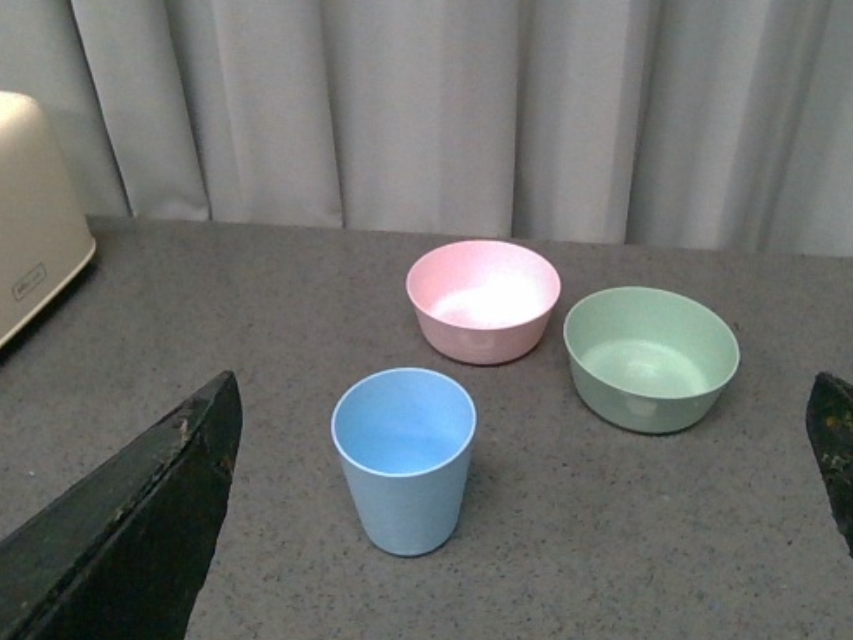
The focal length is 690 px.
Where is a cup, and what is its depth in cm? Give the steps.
Pixel: (404, 425)
Edge pixels: (382, 549), (412, 367)
Size in pixels = √((412 − 382)² + (549 − 367)²) = 184 px
Physical size ≈ 10.0 cm
Distance = focal length × physical size ÷ size in pixels = 690 × 10.0 ÷ 184 = 37.5 cm
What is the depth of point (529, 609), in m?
0.36
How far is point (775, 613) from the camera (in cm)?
35.9
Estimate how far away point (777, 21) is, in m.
0.57
